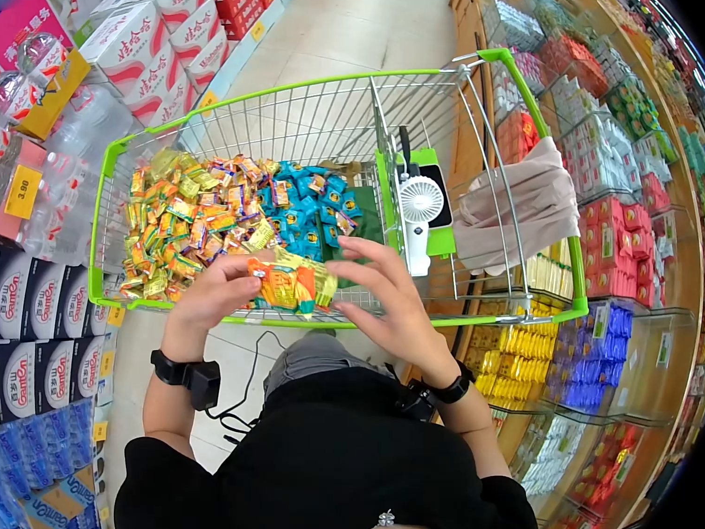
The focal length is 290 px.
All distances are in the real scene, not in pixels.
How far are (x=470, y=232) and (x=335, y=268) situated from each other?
1.863 feet

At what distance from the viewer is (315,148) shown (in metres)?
1.416

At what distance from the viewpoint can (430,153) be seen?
0.653 m

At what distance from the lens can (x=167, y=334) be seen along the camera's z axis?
26.9cm

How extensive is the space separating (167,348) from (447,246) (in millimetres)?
572

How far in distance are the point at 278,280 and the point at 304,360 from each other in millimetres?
275

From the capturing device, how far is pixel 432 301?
48.52 inches

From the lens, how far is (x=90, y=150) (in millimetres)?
628

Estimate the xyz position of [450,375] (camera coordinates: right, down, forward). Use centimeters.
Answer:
(11.3, 12.4, 29.3)

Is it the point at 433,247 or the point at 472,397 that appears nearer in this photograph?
the point at 472,397

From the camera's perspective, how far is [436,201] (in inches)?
20.15

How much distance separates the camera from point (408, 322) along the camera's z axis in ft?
0.850

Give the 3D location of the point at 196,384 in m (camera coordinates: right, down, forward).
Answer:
(-0.168, 0.140, 0.267)

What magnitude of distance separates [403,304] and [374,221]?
0.662 meters

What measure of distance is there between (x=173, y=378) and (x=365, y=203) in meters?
0.767

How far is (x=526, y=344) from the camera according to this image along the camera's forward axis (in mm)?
655

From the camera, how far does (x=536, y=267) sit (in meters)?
0.638

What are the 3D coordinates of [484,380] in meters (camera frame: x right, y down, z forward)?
(0.370, 0.314, 0.680)

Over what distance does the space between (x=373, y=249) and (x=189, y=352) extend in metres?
0.236
